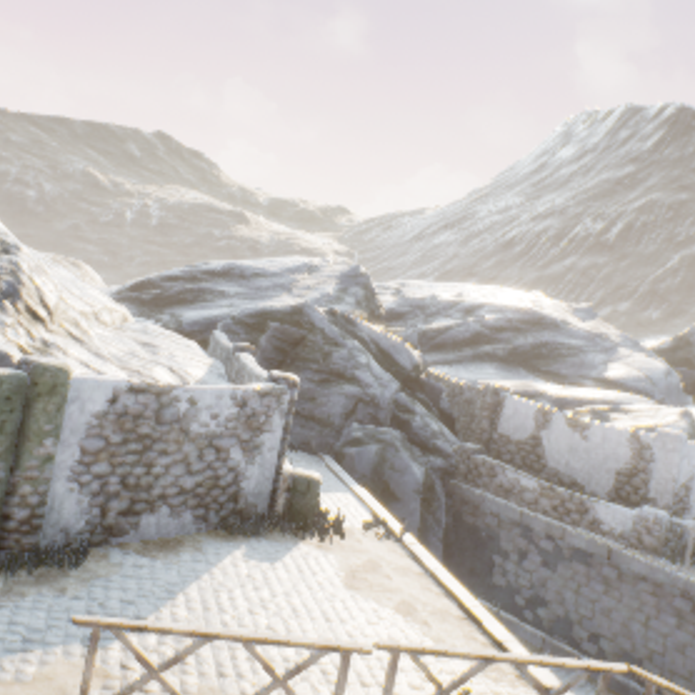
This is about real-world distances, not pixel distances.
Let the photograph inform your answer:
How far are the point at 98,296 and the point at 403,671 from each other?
21656 millimetres

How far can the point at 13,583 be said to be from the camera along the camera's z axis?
40.5 ft

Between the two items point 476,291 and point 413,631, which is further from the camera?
point 476,291

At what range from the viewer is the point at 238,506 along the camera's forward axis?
1715cm

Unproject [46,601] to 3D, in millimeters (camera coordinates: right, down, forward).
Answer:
(-4443, 3668, 12005)

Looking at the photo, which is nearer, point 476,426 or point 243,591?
point 243,591

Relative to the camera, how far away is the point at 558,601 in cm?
2312

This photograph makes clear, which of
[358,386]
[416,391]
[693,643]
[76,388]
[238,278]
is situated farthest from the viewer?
[238,278]

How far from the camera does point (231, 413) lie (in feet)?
53.9

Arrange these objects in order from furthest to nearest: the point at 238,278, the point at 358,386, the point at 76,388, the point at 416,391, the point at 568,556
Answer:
the point at 238,278, the point at 416,391, the point at 358,386, the point at 568,556, the point at 76,388

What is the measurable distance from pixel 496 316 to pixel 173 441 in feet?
83.2

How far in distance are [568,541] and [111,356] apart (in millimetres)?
13584

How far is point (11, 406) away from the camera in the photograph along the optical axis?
12.6m

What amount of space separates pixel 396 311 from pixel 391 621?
85.7ft

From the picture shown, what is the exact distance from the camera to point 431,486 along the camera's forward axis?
26096 mm

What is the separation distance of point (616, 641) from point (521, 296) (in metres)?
23.1

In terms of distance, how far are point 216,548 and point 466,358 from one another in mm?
21678

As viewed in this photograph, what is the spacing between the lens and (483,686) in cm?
1232

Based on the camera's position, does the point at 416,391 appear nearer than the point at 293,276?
Yes

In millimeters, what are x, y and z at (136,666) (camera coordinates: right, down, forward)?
(-2764, 4078, 10741)

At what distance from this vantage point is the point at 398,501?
2524 cm

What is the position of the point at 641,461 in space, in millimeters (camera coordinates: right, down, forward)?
(8138, 3071, 23076)

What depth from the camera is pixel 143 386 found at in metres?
14.6
